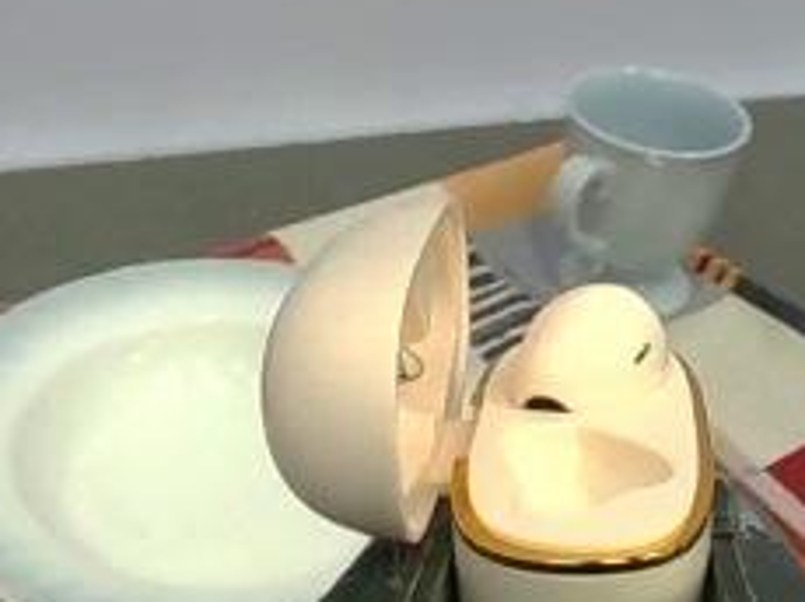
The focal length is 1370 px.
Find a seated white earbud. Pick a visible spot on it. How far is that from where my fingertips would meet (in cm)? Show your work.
Where the fingertips would meet: pixel (586, 521), depth ≈ 14.9 cm
Seated white earbud: pixel (596, 351), depth ≈ 13.7 cm
Ahead = object depth - fingertip depth = 13.7 - 14.9 = -1.2 cm
Right of the fingertips ≈ 0.1 cm
Down from the fingertips ≈ -1.8 cm
Total distance = sqrt(ahead^2 + right^2 + down^2) = sqrt((-1.2)^2 + 0.1^2 + (-1.8)^2) = 2.2 cm
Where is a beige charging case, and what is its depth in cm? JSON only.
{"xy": [579, 509], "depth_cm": 12.2}
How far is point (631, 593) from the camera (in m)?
0.12
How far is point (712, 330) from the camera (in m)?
0.65
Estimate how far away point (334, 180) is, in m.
0.72
